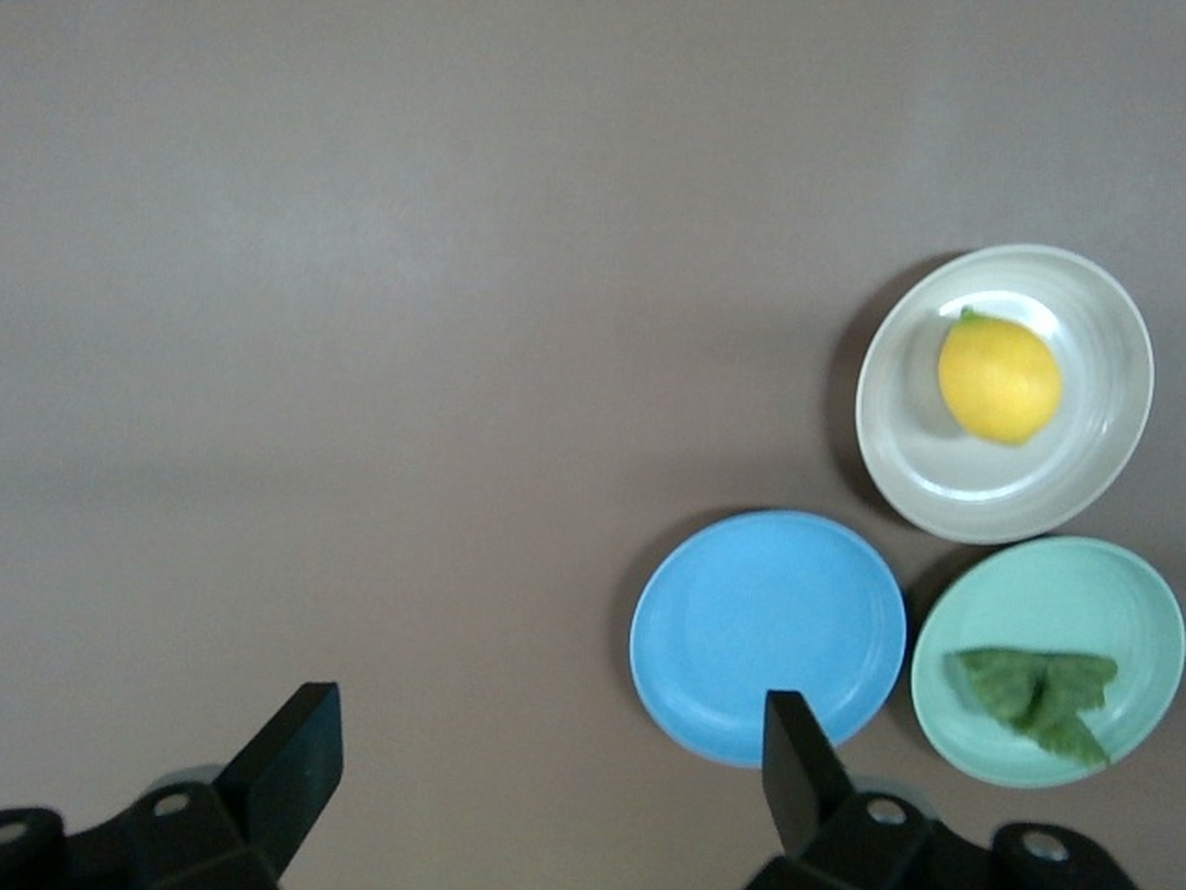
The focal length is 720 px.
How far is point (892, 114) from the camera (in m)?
0.457
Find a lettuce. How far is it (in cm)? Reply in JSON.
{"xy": [1036, 688], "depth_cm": 53.2}
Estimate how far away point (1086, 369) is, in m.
0.482
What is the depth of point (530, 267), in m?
0.477
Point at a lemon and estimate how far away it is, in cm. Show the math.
Pixel: (999, 377)
Edges: (984, 437), (1013, 322)
Size in pixels = sqrt((1013 - 984)^2 + (437 - 322)^2) = 119 px
Real size: about 7.2 cm
Depth = focal length * real size / size in pixels = 720 * 7.2 / 119 = 43.6 cm
